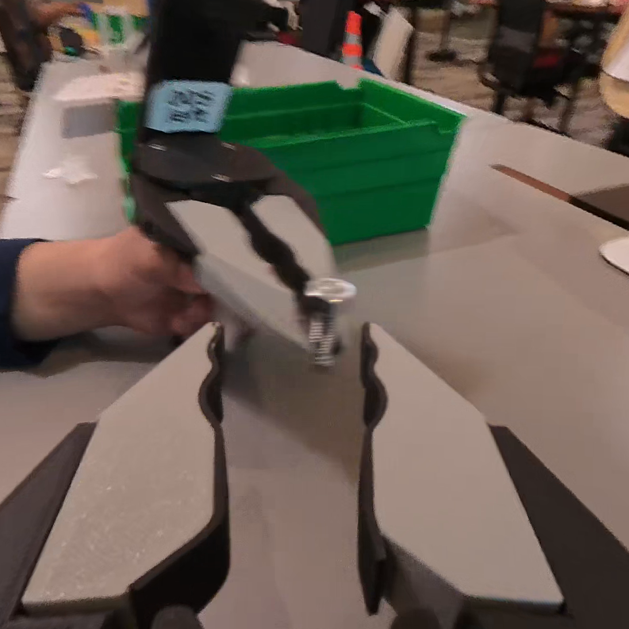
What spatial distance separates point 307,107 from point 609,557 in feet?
1.887

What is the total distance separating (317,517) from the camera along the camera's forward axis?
0.711 ft

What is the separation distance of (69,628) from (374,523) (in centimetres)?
4.4

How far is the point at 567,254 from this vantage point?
1.435 ft

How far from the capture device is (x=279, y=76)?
46.67 inches

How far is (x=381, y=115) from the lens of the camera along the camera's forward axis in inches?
21.50

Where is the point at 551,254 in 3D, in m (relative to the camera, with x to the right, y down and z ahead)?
(0.211, -0.051, 0.438)

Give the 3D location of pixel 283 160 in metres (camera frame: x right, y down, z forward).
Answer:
(-0.027, -0.117, 0.379)

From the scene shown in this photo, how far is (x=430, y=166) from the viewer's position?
1.434 feet

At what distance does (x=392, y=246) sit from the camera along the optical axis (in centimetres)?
45.4

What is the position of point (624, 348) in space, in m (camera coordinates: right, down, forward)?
(0.209, 0.025, 0.325)

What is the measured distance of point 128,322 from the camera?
0.998 feet

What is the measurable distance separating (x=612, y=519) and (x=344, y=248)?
306mm

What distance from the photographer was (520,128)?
2.557 feet

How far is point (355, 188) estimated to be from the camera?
42.1 cm
